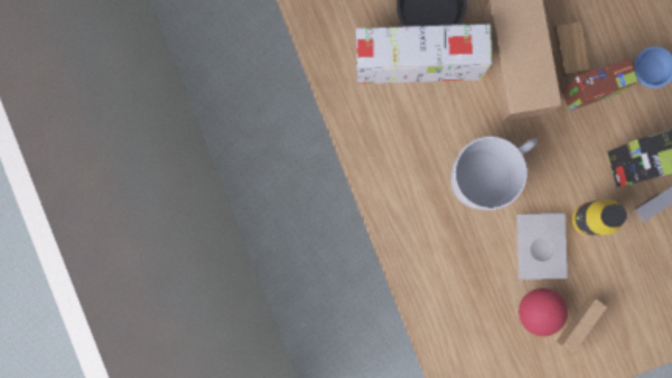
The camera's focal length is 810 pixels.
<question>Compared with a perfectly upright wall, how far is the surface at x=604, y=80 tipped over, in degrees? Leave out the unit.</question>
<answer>90</answer>
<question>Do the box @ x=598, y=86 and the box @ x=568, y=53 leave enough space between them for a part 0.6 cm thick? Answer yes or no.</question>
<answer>yes</answer>
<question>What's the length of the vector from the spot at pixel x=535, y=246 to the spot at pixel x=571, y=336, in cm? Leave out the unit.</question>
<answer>13.5</answer>
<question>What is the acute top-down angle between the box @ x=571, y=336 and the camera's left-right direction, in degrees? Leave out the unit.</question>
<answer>54</answer>
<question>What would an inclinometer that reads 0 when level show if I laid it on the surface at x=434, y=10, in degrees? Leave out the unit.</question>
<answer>0</answer>
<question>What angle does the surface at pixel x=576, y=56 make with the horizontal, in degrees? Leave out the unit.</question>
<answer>0</answer>
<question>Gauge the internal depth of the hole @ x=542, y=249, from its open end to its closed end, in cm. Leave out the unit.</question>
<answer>1.1</answer>
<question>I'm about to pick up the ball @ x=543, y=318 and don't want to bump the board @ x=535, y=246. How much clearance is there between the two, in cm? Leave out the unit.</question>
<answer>1.6</answer>
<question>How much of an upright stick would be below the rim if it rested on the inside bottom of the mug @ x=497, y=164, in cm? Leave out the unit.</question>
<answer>9.4</answer>
